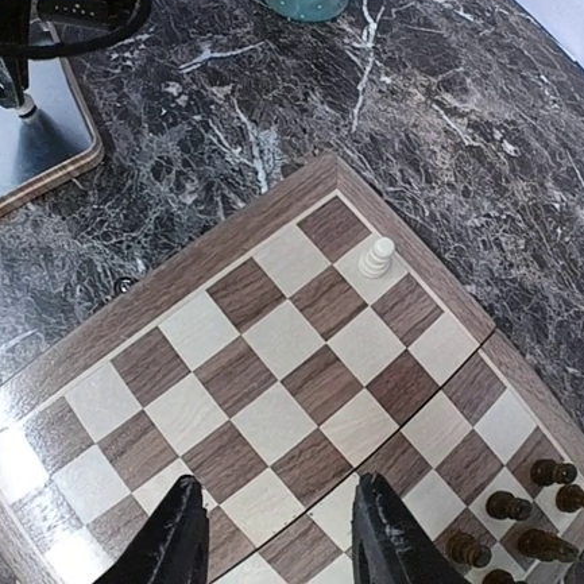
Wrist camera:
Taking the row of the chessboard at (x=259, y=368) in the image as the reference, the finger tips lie below it.
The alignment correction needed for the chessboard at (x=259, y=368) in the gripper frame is 1.0 centimeters left and 5.7 centimeters down.
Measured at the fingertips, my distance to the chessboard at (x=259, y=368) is 13.0 centimeters.
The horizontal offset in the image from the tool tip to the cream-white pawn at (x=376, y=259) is 4.8 centimeters right.
